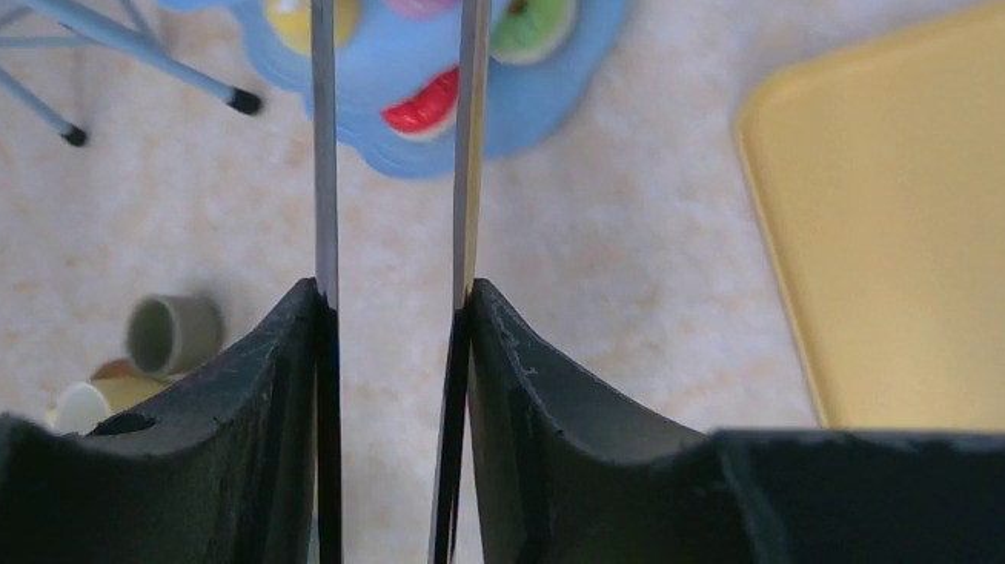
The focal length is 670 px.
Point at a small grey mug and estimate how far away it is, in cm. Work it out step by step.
Pixel: (174, 325)
Endpoints: (126, 335), (222, 335)
Apparent span = 222 - 126 = 96 px
Actual span ≈ 7.8 cm
Distance = focal length * actual span / apparent span = 670 * 7.8 / 96 = 54.4 cm
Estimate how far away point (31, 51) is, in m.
0.78
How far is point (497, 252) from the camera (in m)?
0.44
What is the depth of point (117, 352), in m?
0.63
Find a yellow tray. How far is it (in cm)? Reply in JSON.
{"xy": [902, 134], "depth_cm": 33.4}
